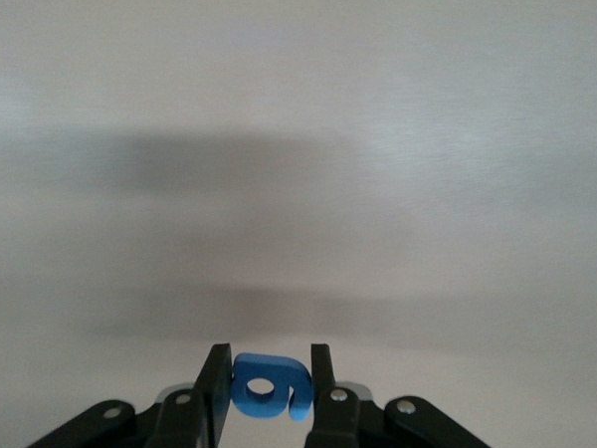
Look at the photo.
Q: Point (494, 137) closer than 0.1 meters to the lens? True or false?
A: false
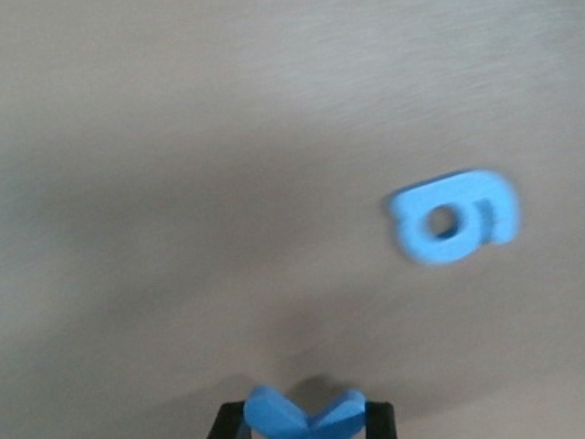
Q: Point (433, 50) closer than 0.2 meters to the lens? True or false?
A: true
